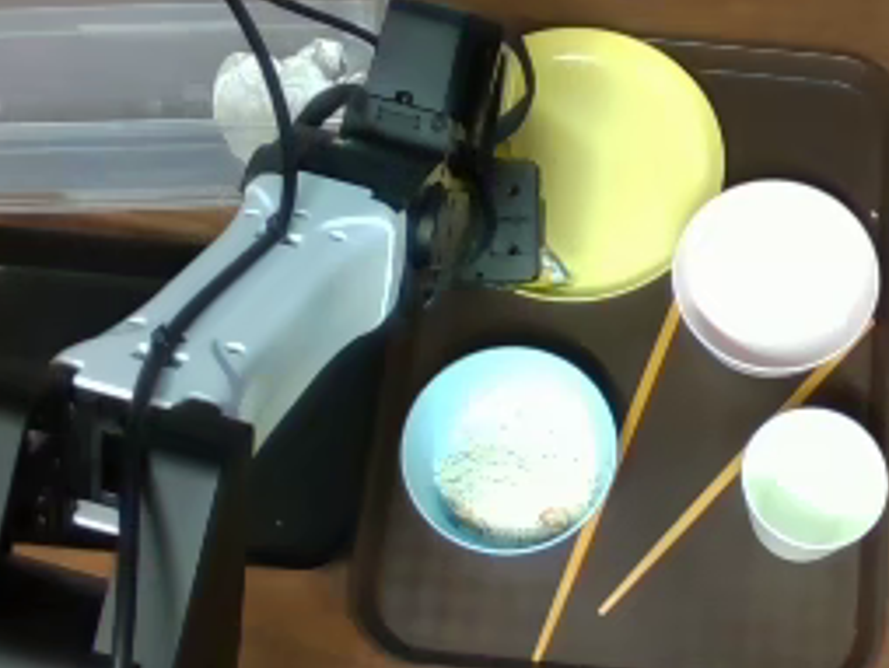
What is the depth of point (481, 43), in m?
0.739
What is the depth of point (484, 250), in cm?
83.3
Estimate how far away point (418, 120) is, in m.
0.717
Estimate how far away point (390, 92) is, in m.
0.718
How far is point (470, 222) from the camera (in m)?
0.786
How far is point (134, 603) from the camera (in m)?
0.472
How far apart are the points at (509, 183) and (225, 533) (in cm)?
38.3
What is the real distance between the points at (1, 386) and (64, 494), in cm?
5.0
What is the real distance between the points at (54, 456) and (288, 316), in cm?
9.5
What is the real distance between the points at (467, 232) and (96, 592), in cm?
32.7
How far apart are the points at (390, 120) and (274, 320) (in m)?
0.188
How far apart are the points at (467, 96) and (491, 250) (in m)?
0.120
